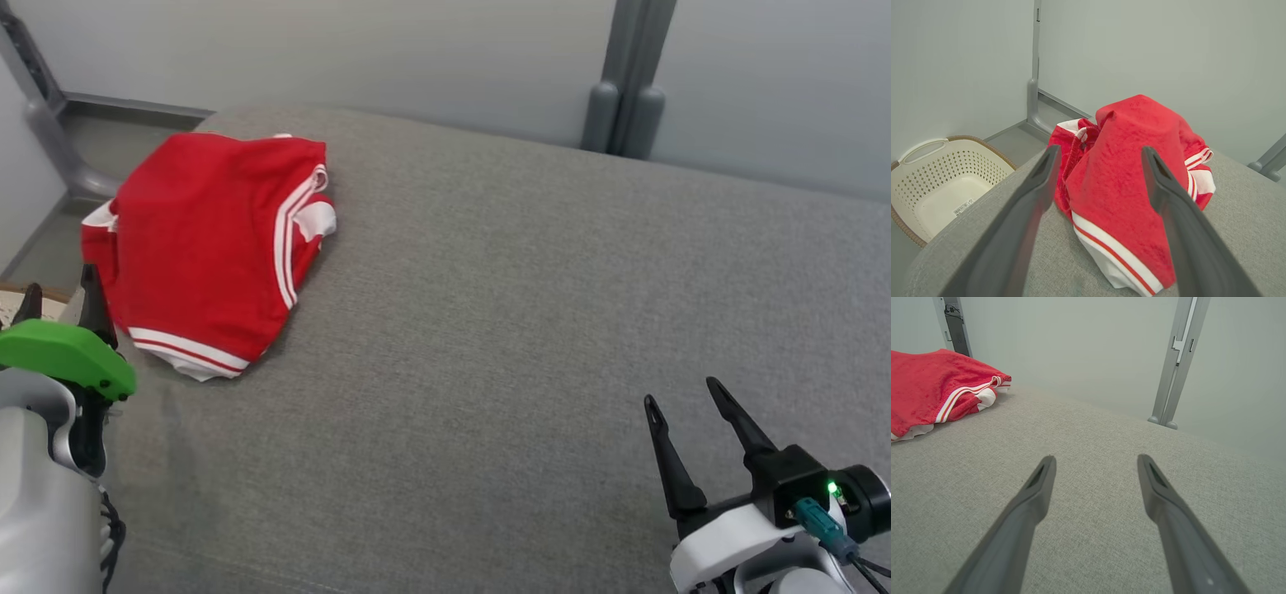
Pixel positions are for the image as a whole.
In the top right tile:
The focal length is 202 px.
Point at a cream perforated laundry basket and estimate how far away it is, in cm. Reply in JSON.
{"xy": [942, 177], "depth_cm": 56.6}
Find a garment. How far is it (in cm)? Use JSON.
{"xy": [1119, 185], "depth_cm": 19.1}
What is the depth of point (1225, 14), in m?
0.528
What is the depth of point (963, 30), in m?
0.432
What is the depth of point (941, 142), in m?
0.522
